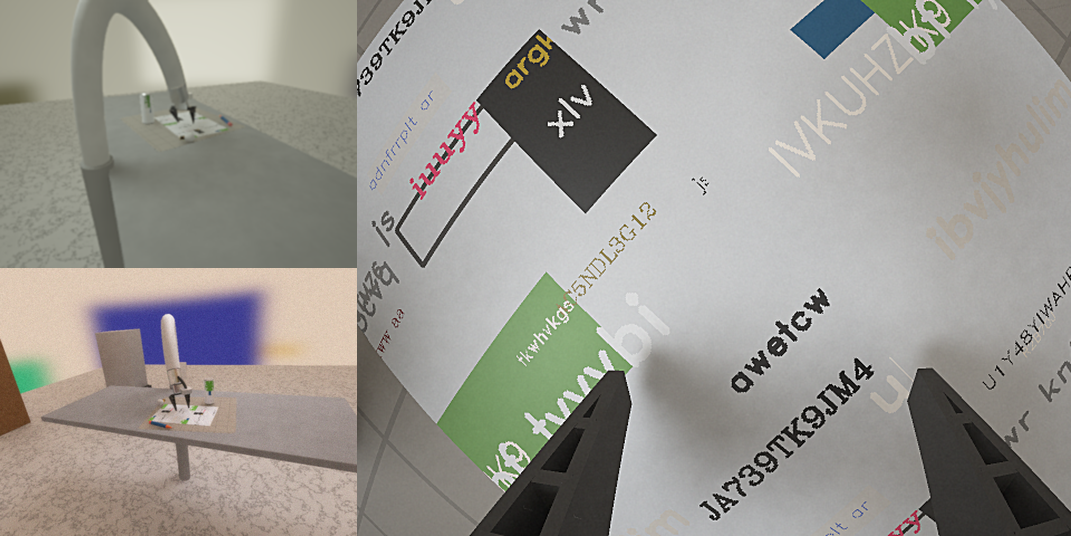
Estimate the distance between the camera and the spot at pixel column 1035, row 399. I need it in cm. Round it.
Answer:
Looks like 10 cm.
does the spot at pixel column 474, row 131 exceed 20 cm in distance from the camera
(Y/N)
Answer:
N
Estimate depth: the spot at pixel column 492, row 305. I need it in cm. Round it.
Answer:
About 11 cm.
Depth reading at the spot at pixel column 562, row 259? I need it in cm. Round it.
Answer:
Approximately 11 cm.
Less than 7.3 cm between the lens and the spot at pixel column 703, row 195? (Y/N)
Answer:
N
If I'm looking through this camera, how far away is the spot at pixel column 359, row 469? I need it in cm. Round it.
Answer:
The spot at pixel column 359, row 469 sits about 11 cm away.
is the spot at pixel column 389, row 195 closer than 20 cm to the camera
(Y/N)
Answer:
Y
